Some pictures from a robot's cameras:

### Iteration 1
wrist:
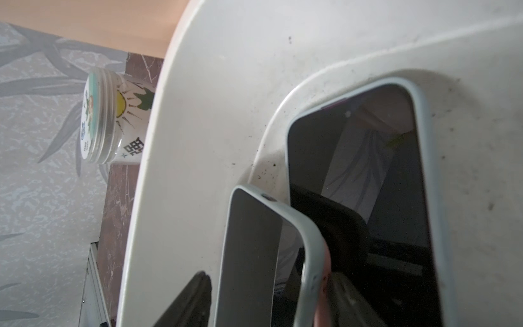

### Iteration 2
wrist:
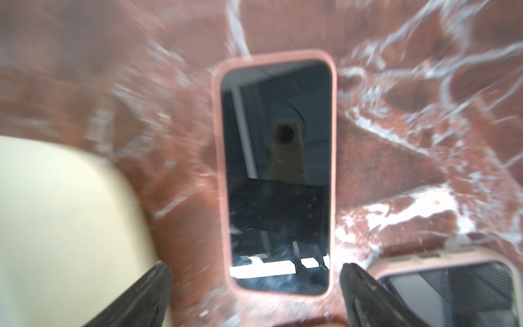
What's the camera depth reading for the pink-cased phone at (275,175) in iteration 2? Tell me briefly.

Roughly 12.8 centimeters from the viewpoint.

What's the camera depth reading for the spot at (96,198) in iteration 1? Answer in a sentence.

It's 55.5 centimeters away.

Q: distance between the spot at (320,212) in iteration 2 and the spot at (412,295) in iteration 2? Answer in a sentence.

That's roughly 7.6 centimeters.

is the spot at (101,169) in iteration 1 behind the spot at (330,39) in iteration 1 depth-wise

Yes

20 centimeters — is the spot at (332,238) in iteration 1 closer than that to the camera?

Yes

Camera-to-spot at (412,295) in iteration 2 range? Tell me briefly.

12.0 centimeters.

